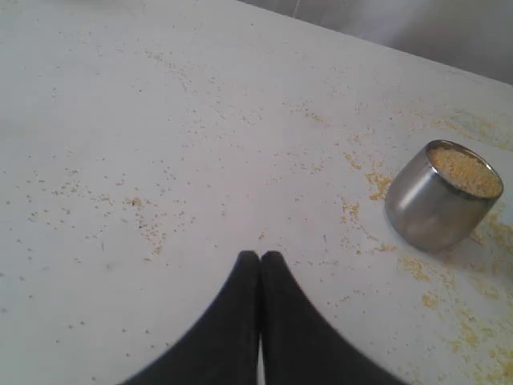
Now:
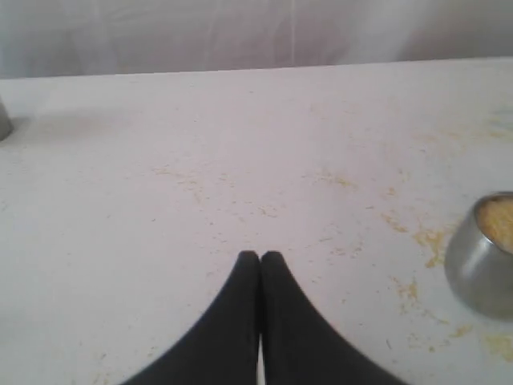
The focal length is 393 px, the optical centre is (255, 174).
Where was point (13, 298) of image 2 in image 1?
out of view
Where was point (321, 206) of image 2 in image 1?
[294, 130]
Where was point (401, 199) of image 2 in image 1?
[363, 146]
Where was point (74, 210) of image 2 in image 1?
[61, 57]
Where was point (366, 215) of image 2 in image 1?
[331, 148]
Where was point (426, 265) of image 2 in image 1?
[370, 197]
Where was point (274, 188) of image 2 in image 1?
[257, 104]
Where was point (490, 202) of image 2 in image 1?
[440, 147]
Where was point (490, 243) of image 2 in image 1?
[434, 172]
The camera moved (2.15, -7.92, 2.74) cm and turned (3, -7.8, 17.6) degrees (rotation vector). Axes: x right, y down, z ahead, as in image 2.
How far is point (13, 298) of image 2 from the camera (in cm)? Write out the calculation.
In image 1: out of view, so can't triangulate
Estimated depth: about 33.5 cm
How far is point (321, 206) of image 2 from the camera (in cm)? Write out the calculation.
In image 1: (294, 130)
Lens distortion: small
Without the rotation = (294, 130) rotated by (-3, 7.8, -17.6) degrees = (336, 132)
Parallax in y = 132 - 206 = -74 px
Pixels from centre = 132 - 174 = -42 px
Depth = (focal length * move down - pixels from centre * move ahead) / parallax = (393 * (-7.92) - (-42) * 2.74) / (-74) = (-3112.56 - (-115.08)) / (-74) = -2997.48 / (-74) = 40.5 cm
